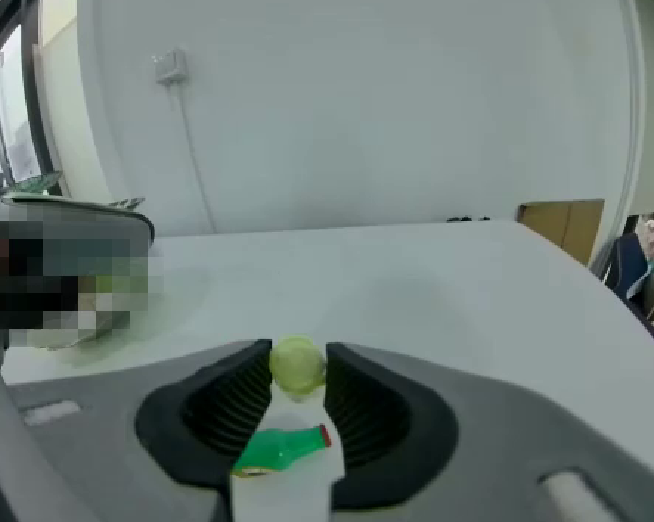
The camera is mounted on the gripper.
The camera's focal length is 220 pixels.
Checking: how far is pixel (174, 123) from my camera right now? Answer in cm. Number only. 47.3
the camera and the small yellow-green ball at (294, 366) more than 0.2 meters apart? no
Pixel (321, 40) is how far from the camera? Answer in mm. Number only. 395
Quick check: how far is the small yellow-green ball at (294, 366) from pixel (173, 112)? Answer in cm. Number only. 71.4
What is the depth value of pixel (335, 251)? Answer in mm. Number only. 444
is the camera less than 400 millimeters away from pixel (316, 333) yes
